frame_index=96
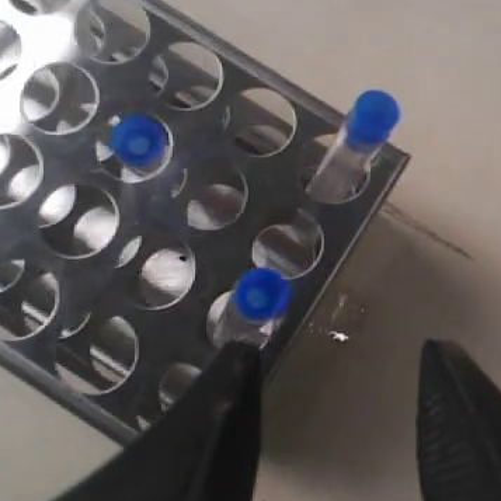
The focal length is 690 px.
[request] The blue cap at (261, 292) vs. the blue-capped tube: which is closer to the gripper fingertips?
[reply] blue cap
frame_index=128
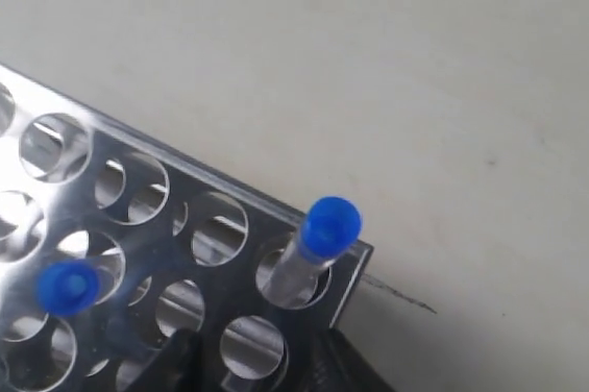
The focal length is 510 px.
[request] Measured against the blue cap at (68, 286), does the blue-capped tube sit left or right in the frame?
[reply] right
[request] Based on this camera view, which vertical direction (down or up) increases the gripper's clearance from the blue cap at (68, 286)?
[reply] down
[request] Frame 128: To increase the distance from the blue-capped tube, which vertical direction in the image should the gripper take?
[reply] down
